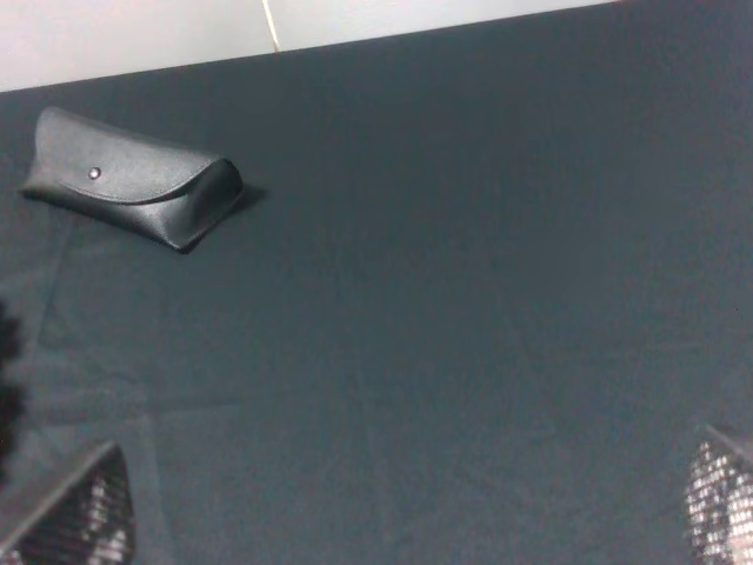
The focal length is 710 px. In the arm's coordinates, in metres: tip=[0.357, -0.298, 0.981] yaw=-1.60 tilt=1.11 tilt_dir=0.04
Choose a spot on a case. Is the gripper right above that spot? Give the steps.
Case: pixel (131, 179)
Where the gripper would land: below the picture
Gap right in the picture ≈ -0.193 m
Gap up in the picture ≈ 0.317 m
Picture right, in the arm's axes = (cos(yaw), sin(yaw)) = (cos(-1.60), sin(-1.60)) = (-0.029, -1.000)
Picture up, in the arm's axes = (-sin(yaw), cos(yaw)) = (1.000, -0.029)
Move = gap right × picture right + gap up × picture up = -0.193 × (-0.029, -1.000) + 0.317 × (1.000, -0.029) = (0.323, 0.184) m
Goal = tip + move = (0.357, -0.298) + (0.323, 0.184) = (0.680, -0.114) m
Distance to move = √(0.323² + 0.184²) = 0.372 m
Lined up (within 0.02 m)? 0.372 ≥ 0.02, so no
